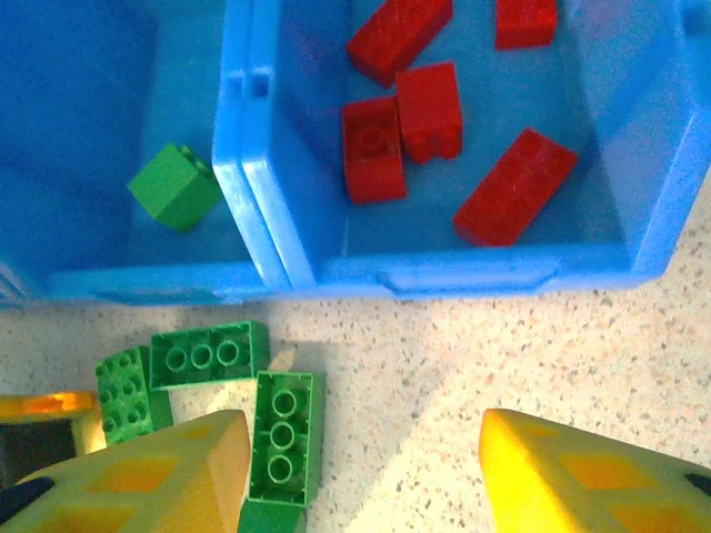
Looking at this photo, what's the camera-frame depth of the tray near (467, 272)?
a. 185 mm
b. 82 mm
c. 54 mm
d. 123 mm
a.
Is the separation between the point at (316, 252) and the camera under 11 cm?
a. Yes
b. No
b.
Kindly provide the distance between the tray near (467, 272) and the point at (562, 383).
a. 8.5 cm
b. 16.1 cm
a.
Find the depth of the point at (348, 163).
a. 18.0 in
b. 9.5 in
b.
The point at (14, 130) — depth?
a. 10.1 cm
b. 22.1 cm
b.
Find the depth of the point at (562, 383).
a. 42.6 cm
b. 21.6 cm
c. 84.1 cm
b.
